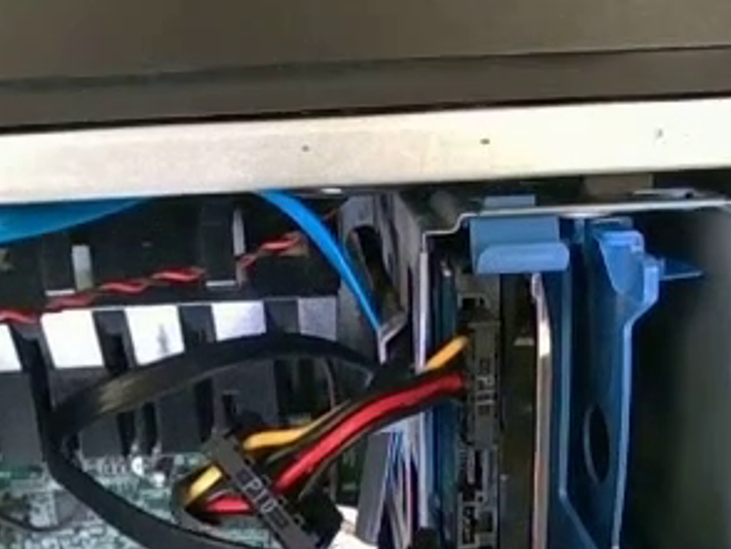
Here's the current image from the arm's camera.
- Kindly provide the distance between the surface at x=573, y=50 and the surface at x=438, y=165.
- ~26 millimetres.
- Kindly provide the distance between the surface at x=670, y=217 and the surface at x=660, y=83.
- ~77 millimetres.
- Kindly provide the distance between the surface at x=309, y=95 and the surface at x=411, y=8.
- ~20 millimetres.
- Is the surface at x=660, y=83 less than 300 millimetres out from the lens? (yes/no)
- Yes.
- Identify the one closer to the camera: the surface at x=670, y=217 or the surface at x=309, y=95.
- The surface at x=309, y=95.
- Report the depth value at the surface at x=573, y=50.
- ~153 millimetres.
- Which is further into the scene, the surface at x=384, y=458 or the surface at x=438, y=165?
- The surface at x=384, y=458.
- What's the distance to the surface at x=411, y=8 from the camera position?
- ~151 millimetres.
